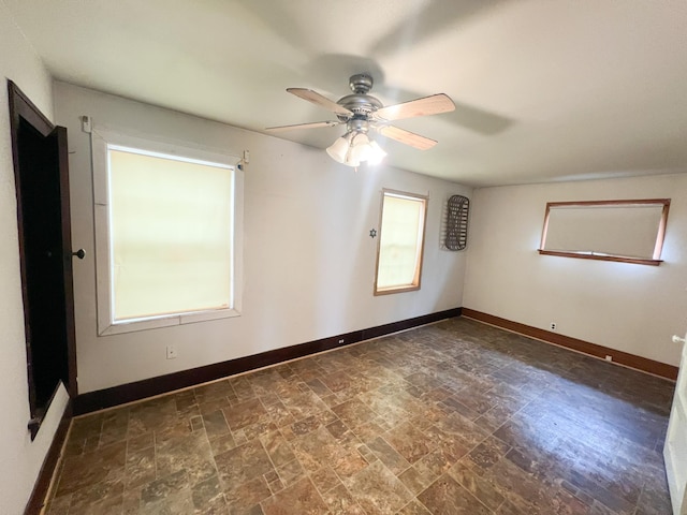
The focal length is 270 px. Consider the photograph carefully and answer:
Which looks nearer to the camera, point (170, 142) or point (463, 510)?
point (463, 510)

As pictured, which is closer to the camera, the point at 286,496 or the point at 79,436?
the point at 286,496

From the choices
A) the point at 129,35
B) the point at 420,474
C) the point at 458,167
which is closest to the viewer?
the point at 129,35

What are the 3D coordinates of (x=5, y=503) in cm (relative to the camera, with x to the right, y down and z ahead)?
(-132, 96, 105)

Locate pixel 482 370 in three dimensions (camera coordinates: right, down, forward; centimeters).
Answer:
(156, 127, 302)

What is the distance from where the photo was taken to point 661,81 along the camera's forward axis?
135 cm

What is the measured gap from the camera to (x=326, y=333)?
10.8 ft

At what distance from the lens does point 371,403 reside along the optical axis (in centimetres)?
234

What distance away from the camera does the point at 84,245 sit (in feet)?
6.29

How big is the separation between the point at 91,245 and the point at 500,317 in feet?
17.3

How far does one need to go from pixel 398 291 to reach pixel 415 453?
2.31 m

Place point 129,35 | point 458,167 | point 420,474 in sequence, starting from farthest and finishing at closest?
point 458,167 → point 420,474 → point 129,35

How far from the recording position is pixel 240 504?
1435mm

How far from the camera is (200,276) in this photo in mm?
2428

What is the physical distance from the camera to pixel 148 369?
2.22 meters

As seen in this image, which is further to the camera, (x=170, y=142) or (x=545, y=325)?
(x=545, y=325)

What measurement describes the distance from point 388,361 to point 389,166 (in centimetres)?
247

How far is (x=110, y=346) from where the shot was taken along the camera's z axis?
206 centimetres

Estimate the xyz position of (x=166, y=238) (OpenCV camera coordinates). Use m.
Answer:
(-1.46, -0.16, 2.23)

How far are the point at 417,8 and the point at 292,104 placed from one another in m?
1.10

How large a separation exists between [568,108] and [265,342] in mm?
3103

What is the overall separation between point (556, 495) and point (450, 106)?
2278 millimetres

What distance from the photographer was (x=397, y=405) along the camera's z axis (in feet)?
7.68
